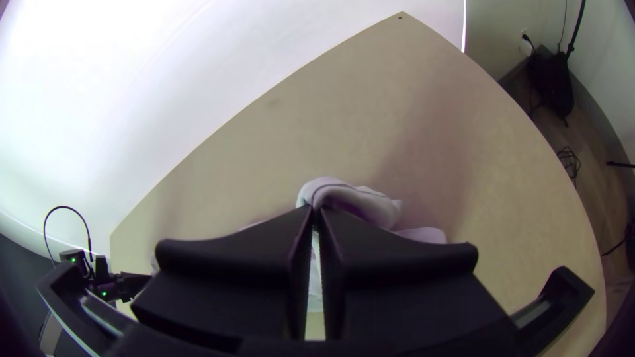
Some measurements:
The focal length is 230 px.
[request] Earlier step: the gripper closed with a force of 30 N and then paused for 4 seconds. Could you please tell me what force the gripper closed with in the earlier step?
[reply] 30 N
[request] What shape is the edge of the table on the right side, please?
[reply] Curved outward
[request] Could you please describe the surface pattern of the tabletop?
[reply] The tabletop is a mostly plain tan colour with no bold pattern.
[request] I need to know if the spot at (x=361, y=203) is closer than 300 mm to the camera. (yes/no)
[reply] yes
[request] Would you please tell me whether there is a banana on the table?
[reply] No, there isn't.
